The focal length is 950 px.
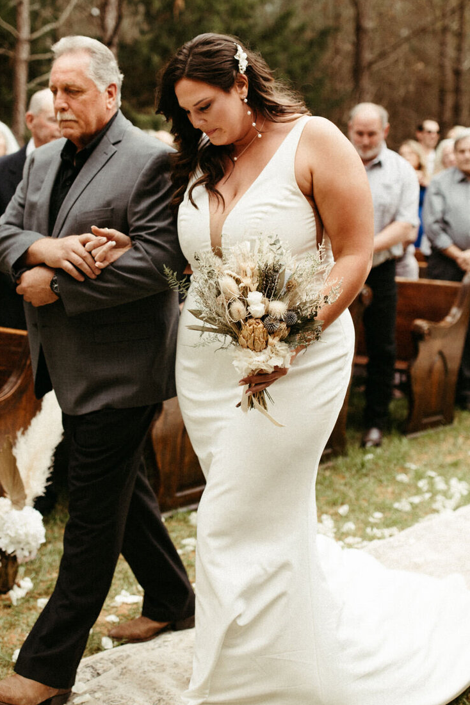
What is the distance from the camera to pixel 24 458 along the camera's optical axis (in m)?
4.21

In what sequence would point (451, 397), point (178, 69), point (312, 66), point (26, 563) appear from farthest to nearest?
point (312, 66), point (451, 397), point (26, 563), point (178, 69)

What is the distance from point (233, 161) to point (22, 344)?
199cm

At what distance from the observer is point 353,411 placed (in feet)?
27.5

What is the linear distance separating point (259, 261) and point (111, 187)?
33.2 inches

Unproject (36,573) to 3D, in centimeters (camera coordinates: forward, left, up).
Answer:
(469, 97, -107)

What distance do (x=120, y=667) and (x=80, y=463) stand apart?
0.92 meters

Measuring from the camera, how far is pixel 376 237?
261 inches

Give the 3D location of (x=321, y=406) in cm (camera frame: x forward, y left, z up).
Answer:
(302, -27, -17)

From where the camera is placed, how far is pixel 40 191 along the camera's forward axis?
3493mm

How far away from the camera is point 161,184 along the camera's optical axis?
3.27 metres

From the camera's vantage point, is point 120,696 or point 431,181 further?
point 431,181

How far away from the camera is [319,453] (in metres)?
3.10

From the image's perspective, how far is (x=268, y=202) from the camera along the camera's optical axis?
297cm

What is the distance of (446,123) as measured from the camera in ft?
77.5

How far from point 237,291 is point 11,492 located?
1.98 meters

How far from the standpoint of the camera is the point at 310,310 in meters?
2.69

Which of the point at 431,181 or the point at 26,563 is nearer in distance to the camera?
the point at 26,563

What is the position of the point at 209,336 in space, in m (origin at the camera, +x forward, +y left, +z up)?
(3.01, 0.08, 0.05)

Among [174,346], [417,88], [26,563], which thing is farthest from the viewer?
[417,88]

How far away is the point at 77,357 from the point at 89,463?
1.20 ft

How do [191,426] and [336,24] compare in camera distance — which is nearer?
[191,426]

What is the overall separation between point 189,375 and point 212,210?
0.56 m
